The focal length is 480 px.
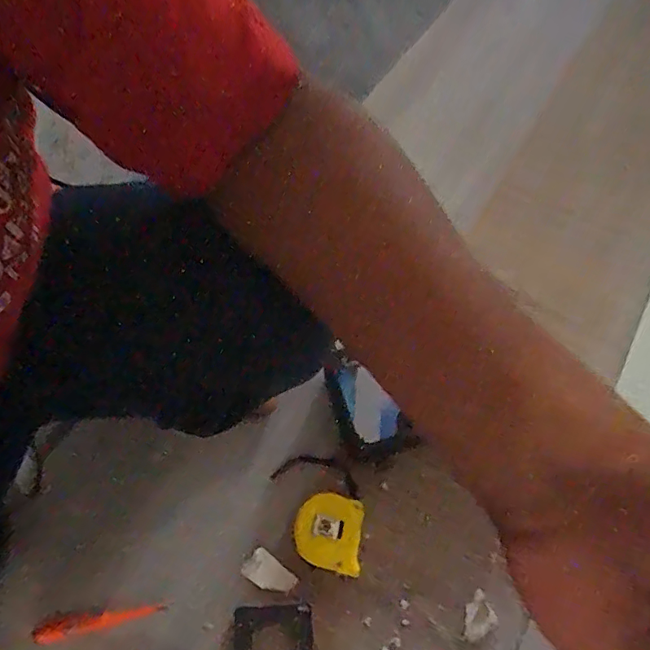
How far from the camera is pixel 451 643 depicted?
512mm

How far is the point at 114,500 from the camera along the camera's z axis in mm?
540

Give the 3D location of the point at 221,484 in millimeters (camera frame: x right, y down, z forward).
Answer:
(-123, 189, 574)

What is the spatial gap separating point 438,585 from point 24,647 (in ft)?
1.47

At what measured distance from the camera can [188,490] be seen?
564 millimetres

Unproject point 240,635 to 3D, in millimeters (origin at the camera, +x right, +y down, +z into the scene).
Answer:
(-90, 332, 517)

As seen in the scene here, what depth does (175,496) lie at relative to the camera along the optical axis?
559 mm

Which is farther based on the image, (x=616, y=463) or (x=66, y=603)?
(x=66, y=603)

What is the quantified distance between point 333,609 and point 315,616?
0.02 meters

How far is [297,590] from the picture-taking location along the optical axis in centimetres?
54.0

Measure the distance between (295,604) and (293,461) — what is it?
15.3 cm

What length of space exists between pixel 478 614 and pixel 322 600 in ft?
0.55

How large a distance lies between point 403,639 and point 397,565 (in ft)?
0.23

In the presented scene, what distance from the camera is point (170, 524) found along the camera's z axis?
549mm

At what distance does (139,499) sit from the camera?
55.0cm

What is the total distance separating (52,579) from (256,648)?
9.00 inches

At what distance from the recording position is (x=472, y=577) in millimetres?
531

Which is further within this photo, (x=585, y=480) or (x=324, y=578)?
(x=324, y=578)

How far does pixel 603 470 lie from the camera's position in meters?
0.15

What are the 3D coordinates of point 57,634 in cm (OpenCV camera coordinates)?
(-27.9, 32.2, 50.4)
